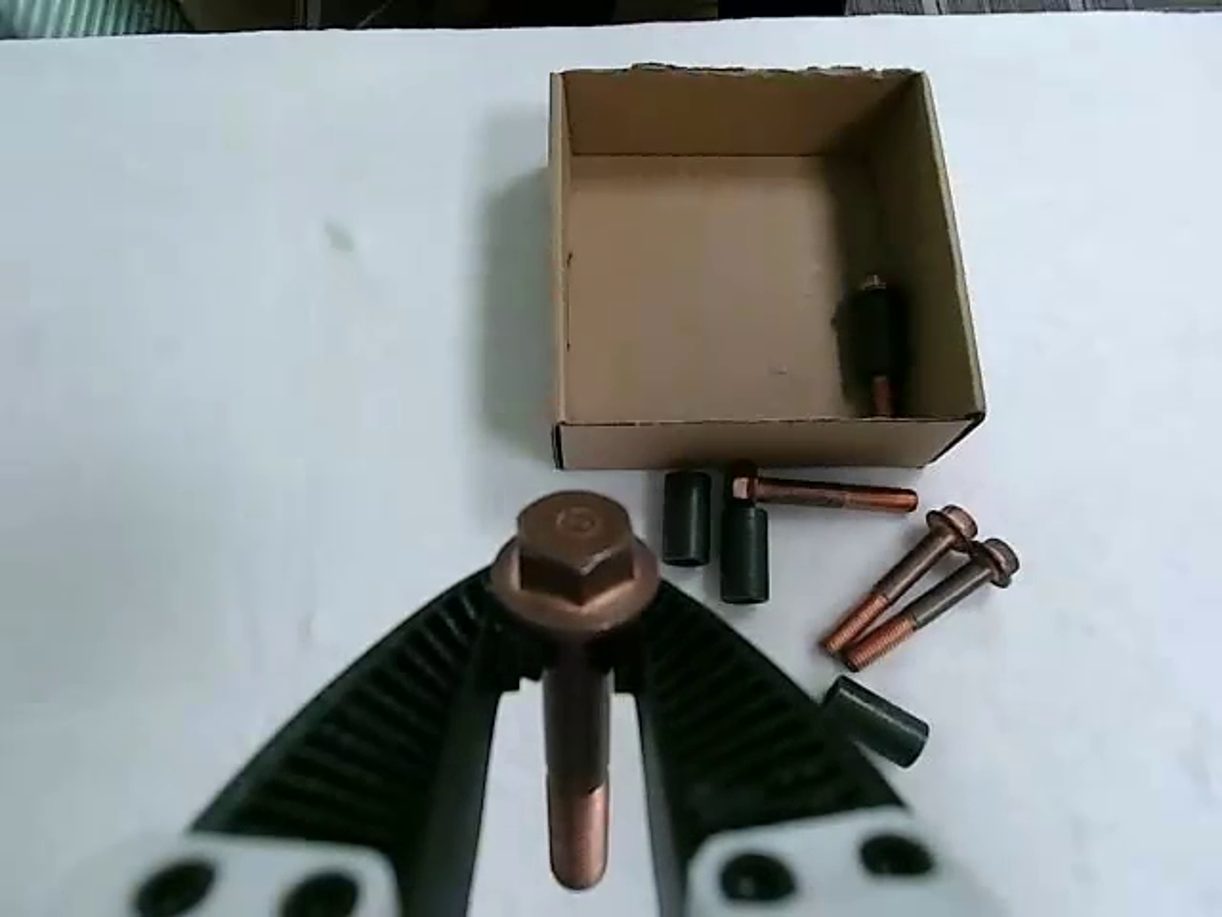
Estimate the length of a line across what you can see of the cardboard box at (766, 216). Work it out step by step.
Physical size ~ 16.4 cm
Edges: (765, 68), (768, 464)
Apparent size = sqrt((768 - 765)**2 + (464 - 68)**2) = 396 px
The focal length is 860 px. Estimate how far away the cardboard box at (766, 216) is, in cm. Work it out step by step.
Distance from the camera = focal length * physical size / apparent size = 860 * 16.4 / 396 = 35.6 cm
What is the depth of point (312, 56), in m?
0.429
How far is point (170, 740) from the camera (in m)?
0.310
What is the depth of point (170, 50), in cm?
42.9
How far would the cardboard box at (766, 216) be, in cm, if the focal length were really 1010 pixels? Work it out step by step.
Distance from the camera = focal length * physical size / apparent size = 1010 * 16.4 / 396 = 41.8 cm
